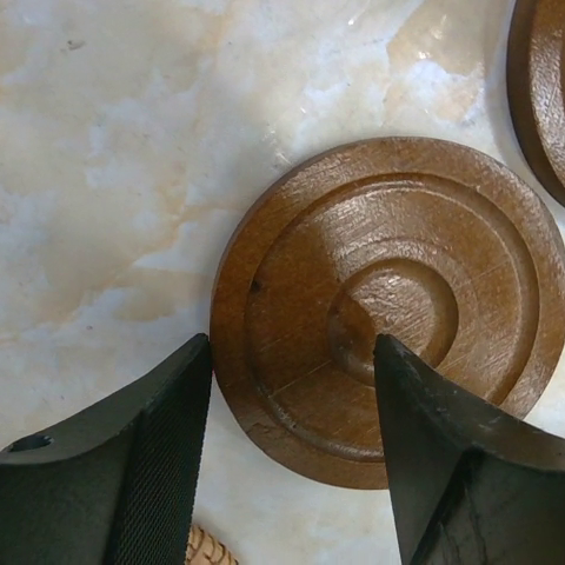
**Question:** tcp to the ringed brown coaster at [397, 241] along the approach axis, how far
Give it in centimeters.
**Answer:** 2.1

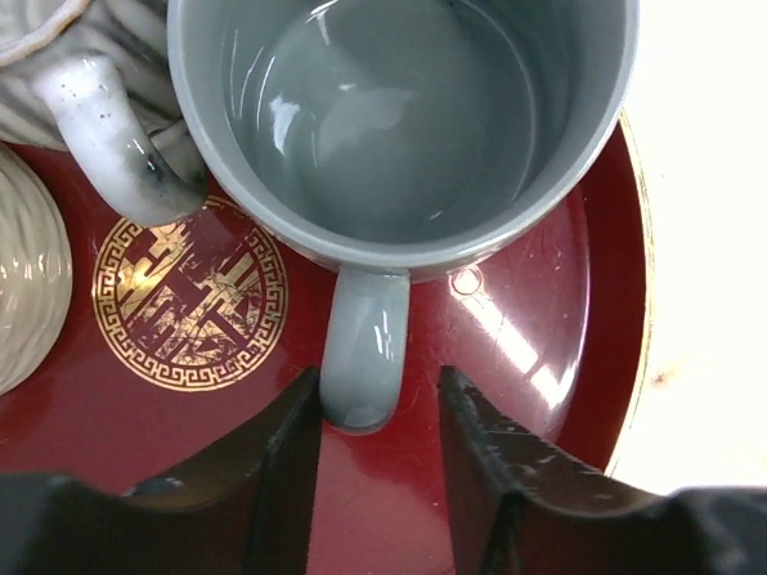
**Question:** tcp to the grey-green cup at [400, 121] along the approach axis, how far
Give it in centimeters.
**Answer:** 7.7

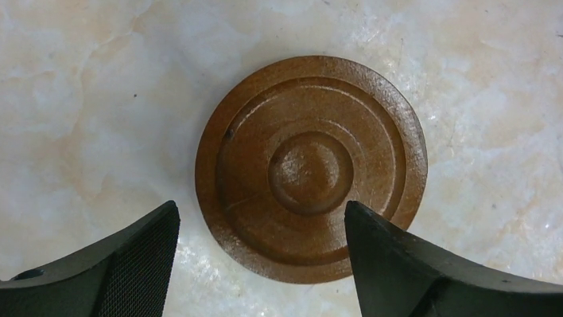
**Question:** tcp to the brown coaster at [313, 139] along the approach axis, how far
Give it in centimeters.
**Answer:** 3.2

